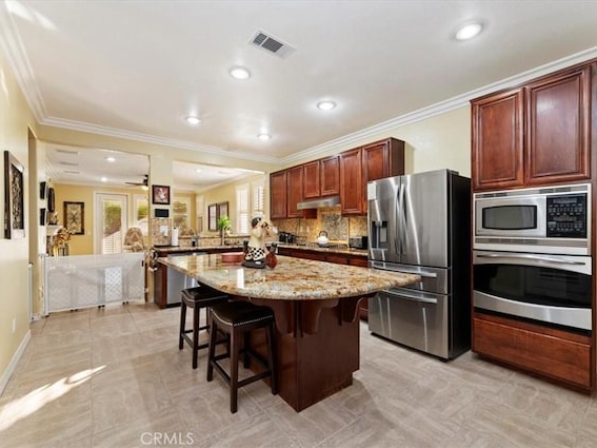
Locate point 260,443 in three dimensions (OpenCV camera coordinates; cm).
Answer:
(-21, 124, 171)

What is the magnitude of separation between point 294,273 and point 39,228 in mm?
3897

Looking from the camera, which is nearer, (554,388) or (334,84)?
(554,388)

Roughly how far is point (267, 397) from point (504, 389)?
1763 mm

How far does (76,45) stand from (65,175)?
22.8 feet

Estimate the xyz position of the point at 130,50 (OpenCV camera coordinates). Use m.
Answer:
(-1.35, -1.39, 2.45)

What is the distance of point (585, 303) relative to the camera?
2094mm

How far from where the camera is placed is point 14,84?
2.71 meters

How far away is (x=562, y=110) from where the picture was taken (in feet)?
7.20

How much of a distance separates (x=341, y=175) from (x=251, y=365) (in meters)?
2.89

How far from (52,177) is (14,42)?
724 centimetres

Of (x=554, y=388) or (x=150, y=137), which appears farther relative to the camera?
(x=150, y=137)

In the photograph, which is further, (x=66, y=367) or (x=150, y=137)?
(x=150, y=137)

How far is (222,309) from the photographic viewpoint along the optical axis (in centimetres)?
222

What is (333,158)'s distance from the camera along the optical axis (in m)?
4.61

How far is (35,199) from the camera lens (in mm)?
3898

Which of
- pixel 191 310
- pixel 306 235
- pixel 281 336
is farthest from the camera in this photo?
pixel 306 235

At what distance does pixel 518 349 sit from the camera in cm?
239

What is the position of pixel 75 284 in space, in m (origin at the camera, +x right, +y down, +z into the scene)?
(-3.14, 0.85, 4.34)

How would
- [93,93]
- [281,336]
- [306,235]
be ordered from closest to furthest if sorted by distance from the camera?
[281,336]
[93,93]
[306,235]

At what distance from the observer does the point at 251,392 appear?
7.28 ft

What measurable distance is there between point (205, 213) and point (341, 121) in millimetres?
7474

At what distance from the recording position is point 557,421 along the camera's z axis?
1.86 m
